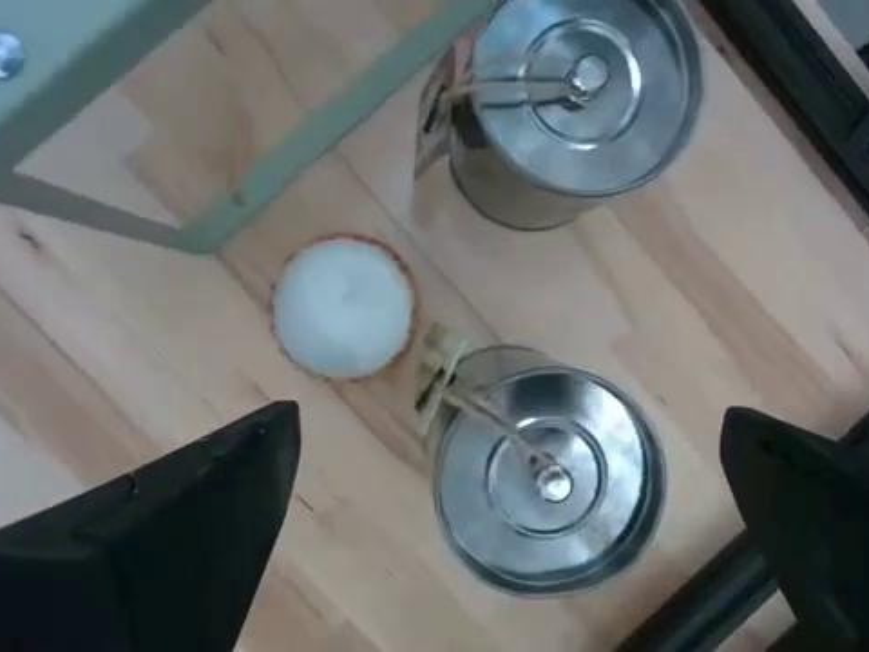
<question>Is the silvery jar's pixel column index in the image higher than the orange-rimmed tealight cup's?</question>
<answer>yes</answer>
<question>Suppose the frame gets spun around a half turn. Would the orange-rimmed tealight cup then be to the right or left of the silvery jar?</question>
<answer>right</answer>
